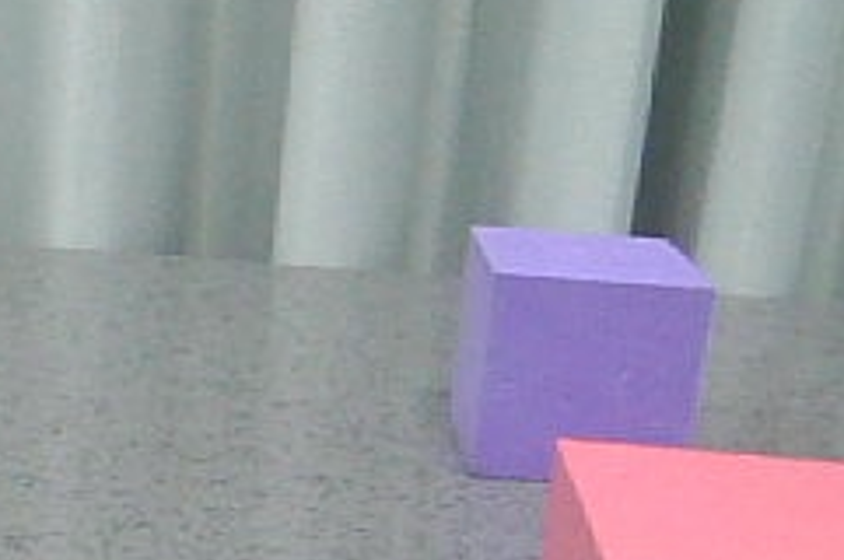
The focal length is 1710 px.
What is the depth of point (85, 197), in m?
0.716
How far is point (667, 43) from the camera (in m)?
0.716
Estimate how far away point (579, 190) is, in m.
0.714
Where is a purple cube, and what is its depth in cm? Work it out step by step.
Pixel: (579, 323)
Edge pixels: (459, 349), (703, 365)
Size in pixels = sqrt((703 - 459)**2 + (365 - 349)**2) = 245 px
Physical size ~ 6.9 cm
Depth = focal length * physical size / size in pixels = 1710 * 6.9 / 245 = 48.2 cm
